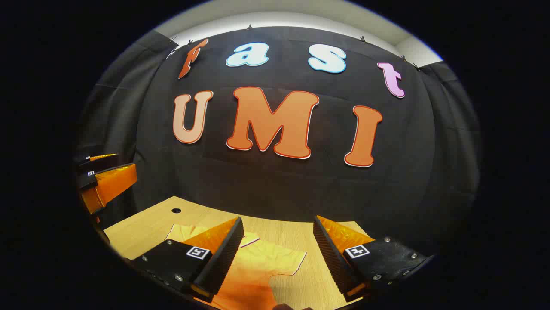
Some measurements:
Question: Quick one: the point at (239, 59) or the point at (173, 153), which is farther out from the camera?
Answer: The point at (173, 153).

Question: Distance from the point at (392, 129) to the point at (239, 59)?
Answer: 33.0 in.

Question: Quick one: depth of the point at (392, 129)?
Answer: 18.9 in.

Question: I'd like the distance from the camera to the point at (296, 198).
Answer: 23.7 in.

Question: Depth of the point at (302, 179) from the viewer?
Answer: 22.7 in.

